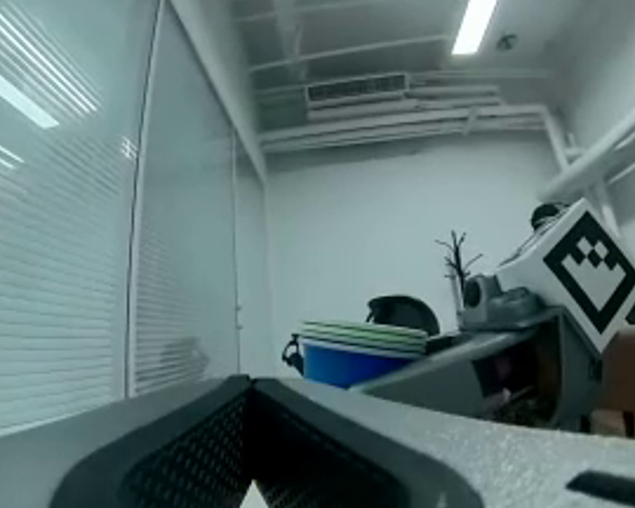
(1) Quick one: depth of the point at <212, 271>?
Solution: 160.4cm
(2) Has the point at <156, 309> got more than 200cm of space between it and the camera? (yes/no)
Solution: no
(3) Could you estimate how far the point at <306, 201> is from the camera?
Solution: 348.4cm
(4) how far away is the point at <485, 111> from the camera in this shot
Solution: 316.8cm
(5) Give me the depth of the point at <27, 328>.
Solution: 52.2cm
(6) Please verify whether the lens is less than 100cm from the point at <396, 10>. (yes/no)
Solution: no
